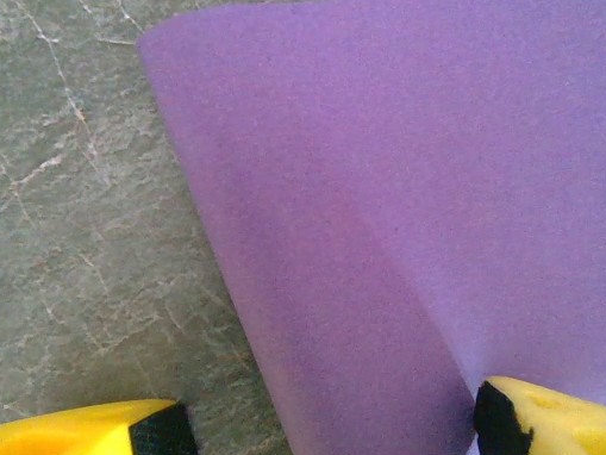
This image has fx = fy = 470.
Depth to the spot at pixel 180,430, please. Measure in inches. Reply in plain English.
I'd say 3.5 inches.

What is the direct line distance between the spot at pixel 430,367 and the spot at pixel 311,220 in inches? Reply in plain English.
I'd say 1.5 inches.

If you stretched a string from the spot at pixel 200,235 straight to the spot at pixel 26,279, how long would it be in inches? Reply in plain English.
Just about 1.3 inches.

